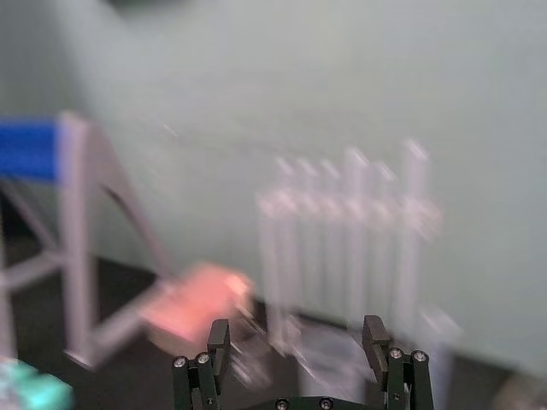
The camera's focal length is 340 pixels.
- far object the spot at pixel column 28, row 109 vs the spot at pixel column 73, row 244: the spot at pixel column 28, row 109
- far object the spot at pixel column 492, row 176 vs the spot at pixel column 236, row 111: the spot at pixel column 236, row 111
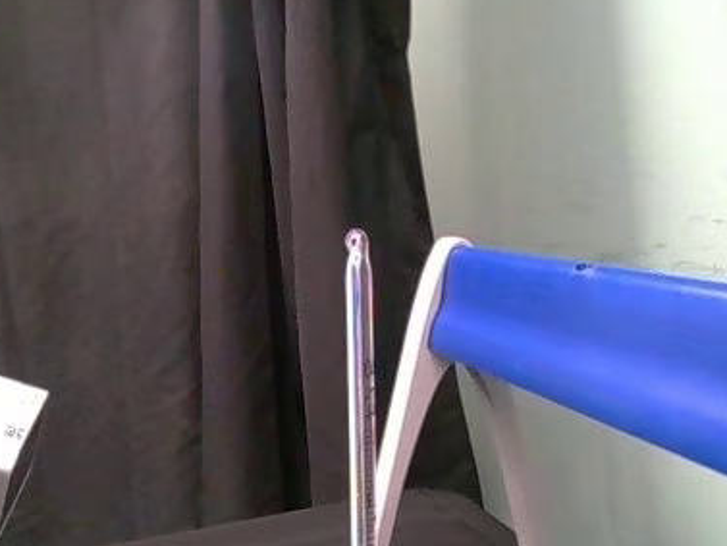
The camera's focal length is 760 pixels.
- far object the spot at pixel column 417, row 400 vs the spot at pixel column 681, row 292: the spot at pixel column 417, row 400
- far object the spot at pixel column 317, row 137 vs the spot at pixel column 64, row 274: the spot at pixel column 64, row 274
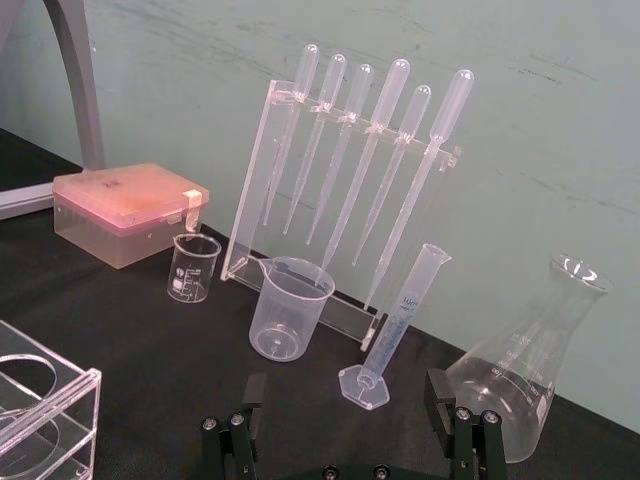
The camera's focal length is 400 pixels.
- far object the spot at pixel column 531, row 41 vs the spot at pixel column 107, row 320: the spot at pixel column 531, row 41
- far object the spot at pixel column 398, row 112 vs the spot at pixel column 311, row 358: the spot at pixel column 398, row 112
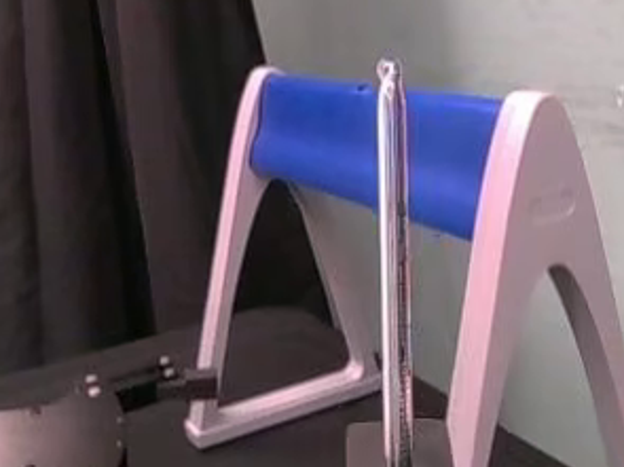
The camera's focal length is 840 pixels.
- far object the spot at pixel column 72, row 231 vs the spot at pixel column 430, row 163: the spot at pixel column 72, row 231
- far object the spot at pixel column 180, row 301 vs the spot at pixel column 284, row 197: the spot at pixel column 284, row 197
